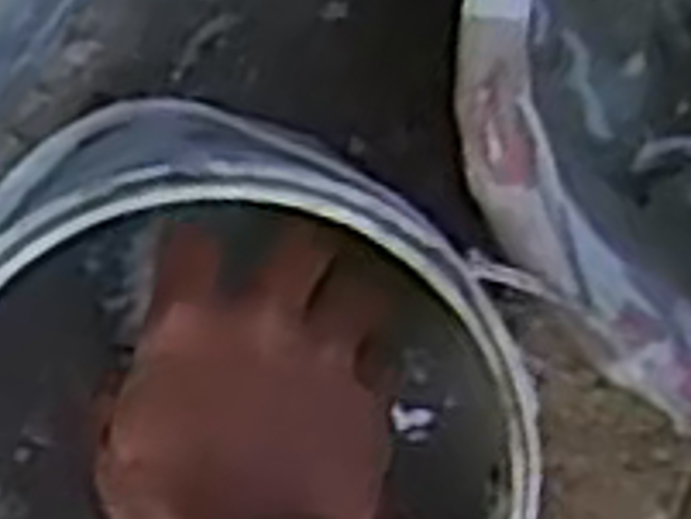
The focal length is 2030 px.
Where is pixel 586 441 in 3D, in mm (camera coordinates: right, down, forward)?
(92, 70, 779)

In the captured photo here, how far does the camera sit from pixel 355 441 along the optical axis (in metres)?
0.610

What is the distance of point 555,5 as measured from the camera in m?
0.711

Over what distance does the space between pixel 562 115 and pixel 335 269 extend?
0.123m

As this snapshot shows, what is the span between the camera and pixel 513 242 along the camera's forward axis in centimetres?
60.5

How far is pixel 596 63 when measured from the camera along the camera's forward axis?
2.332 feet

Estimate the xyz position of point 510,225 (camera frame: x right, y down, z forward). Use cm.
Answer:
(4.9, -1.0, 60.4)

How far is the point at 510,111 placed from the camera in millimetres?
590

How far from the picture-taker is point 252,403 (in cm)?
58.6

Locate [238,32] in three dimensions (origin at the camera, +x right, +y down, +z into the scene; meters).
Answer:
(-0.038, -0.082, 0.740)

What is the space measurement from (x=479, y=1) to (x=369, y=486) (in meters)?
0.147

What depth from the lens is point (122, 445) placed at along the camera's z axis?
0.593 meters

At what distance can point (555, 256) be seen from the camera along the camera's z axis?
1.998ft

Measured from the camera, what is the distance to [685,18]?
70.6cm
